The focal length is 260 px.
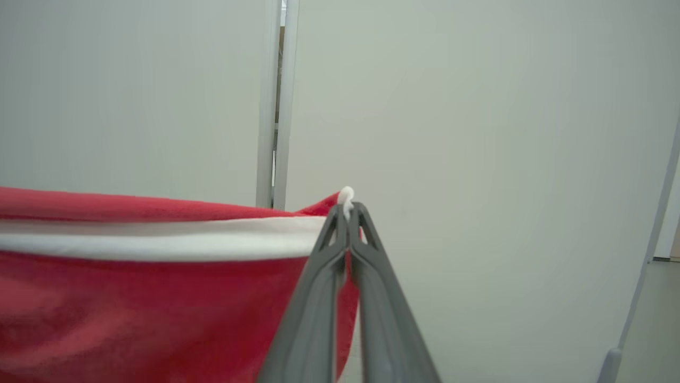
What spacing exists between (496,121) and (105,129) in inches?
40.52

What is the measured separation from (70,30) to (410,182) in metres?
1.015

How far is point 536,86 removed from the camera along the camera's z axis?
0.621 metres

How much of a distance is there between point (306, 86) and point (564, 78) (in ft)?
2.049

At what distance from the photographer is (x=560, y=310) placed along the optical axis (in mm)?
667

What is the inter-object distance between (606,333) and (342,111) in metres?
0.911

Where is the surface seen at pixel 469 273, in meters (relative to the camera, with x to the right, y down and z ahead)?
(0.329, 0.208, 0.666)

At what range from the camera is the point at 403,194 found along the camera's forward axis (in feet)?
2.154

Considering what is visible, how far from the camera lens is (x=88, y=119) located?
705mm

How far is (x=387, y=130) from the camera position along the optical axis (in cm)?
64.9

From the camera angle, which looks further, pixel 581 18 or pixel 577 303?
pixel 577 303

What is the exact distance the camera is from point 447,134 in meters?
0.642

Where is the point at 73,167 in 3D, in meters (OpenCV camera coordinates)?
(-0.759, -0.068, 0.724)

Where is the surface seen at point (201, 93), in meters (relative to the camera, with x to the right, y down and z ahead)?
(-0.360, -0.256, 0.678)

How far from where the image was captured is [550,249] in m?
0.654

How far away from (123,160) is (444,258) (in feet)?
2.947

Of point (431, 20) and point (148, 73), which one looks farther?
point (148, 73)

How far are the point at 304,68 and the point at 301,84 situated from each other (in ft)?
0.129

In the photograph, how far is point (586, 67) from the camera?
1.999ft

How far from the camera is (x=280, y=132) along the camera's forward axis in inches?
26.32
